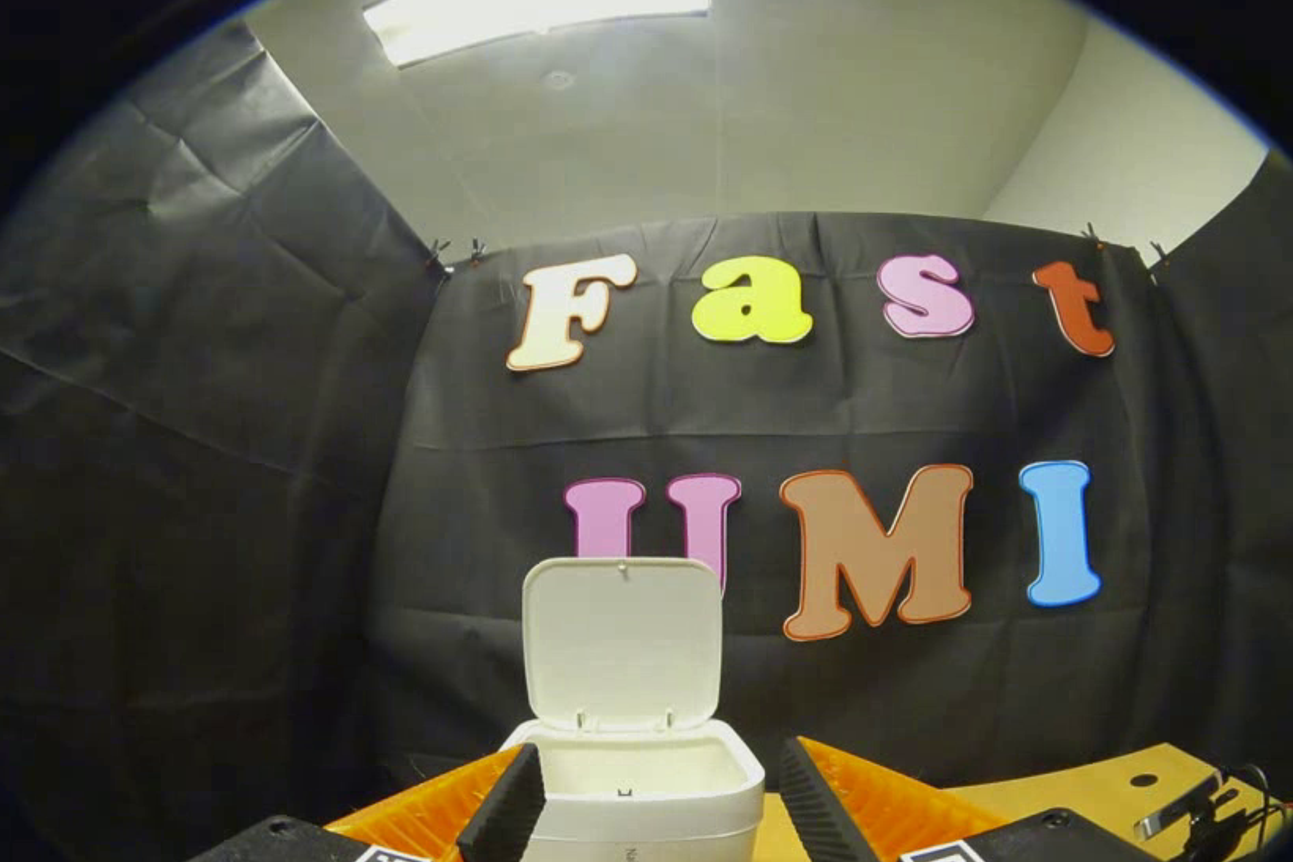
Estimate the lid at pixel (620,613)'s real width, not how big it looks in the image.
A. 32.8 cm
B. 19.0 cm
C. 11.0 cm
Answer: B
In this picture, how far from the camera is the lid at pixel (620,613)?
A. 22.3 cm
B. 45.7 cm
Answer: B
